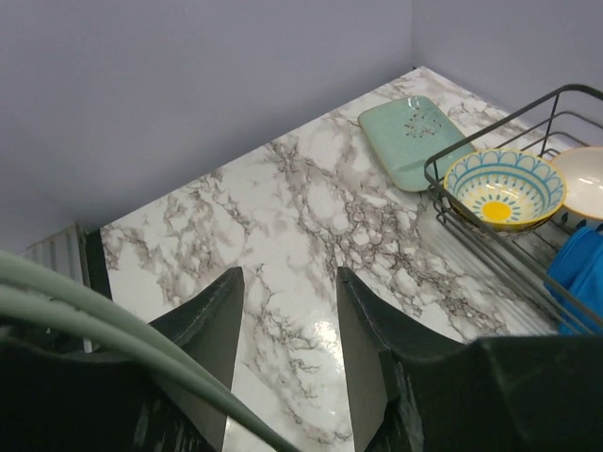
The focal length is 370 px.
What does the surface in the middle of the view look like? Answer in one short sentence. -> It is a white countertop with a grey-brown marbled pattern.
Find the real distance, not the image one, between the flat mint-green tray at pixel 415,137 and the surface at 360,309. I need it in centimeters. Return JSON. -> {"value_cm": 57.3}
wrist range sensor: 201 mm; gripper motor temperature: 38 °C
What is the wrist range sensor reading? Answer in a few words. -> 201 mm
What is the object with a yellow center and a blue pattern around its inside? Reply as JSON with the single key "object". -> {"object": "bowl"}
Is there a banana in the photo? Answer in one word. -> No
